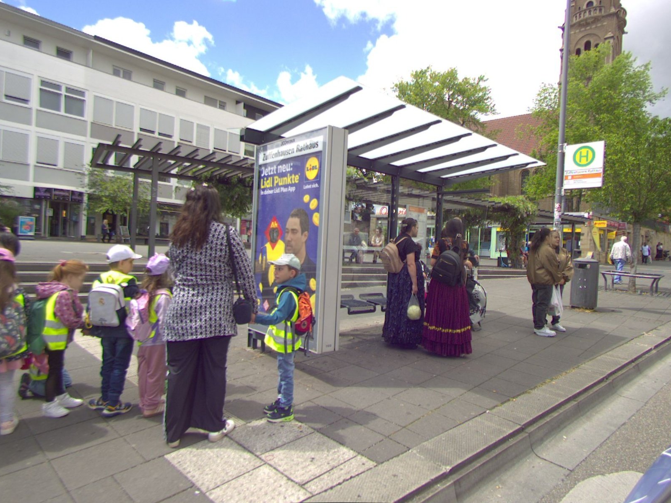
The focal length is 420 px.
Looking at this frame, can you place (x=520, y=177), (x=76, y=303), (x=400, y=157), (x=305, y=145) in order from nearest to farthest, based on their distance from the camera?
1. (x=76, y=303)
2. (x=305, y=145)
3. (x=400, y=157)
4. (x=520, y=177)

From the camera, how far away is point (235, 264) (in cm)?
277

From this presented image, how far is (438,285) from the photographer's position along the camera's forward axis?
486cm

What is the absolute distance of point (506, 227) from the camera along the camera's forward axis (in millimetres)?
18363

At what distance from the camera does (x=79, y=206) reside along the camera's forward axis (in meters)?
27.9

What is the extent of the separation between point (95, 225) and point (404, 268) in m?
31.6

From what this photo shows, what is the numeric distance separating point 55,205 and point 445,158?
3356cm

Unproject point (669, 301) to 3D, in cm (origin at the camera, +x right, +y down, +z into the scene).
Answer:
(828, 118, 1019)

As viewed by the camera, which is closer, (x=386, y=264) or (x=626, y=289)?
(x=386, y=264)

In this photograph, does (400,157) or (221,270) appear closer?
(221,270)

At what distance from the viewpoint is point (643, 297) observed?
1058 centimetres

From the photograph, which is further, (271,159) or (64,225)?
(64,225)

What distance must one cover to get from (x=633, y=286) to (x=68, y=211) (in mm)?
31686

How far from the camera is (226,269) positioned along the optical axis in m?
2.74

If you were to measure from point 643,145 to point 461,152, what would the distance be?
9049 mm

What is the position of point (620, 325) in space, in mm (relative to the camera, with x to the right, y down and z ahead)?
(4772, 1187, 6921)

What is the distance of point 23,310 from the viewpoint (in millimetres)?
2688

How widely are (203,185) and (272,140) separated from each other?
1956mm

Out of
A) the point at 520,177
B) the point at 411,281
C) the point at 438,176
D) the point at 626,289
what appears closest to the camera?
the point at 411,281

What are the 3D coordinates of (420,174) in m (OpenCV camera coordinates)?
(1.39, -1.21, 6.75)

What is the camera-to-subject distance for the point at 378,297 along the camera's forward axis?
5831 mm

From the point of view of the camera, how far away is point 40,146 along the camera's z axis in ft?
85.6

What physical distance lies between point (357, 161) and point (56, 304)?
3931 mm
